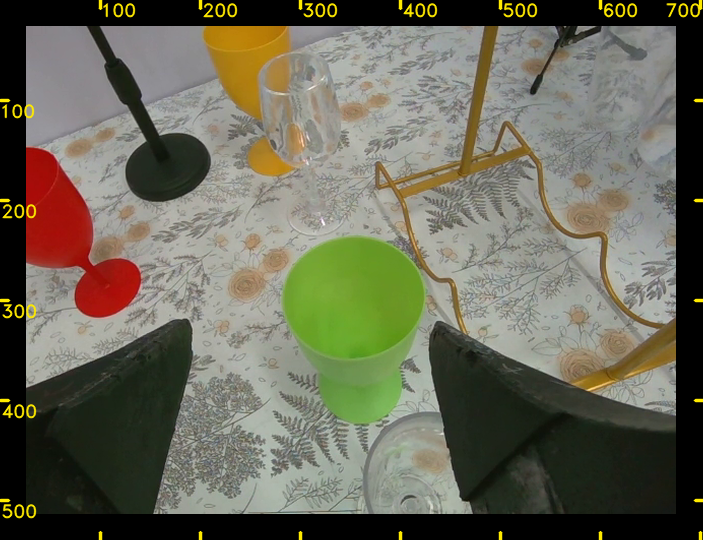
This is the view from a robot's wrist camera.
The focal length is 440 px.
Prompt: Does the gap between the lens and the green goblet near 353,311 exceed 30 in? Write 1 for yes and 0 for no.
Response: 0

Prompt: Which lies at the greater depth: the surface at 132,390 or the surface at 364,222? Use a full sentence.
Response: Of the surface at 132,390 and the surface at 364,222, the more distant from the viewpoint is the surface at 364,222.

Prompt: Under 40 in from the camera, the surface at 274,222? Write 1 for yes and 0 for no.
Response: 1

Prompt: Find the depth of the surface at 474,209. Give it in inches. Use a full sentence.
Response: The scene depth at the surface at 474,209 is 19.5 in.

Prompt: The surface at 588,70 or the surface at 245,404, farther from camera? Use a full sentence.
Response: From the camera's viewpoint, the farther of the surface at 588,70 and the surface at 245,404 is the surface at 588,70.

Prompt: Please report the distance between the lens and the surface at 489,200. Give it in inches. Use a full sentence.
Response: From where the picture was taken, the surface at 489,200 is about 19.7 in away.

